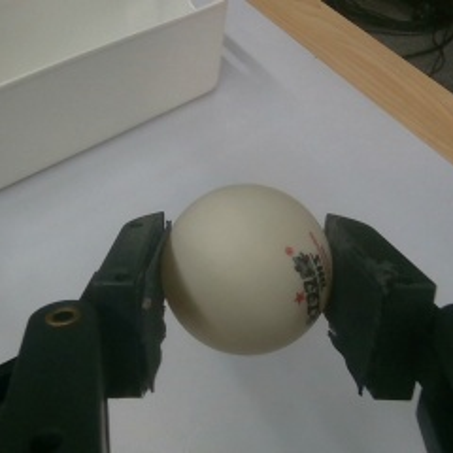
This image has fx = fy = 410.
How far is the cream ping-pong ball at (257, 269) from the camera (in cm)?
8.8
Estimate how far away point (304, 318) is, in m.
0.083
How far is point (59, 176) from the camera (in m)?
0.337
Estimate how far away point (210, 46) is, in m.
0.332
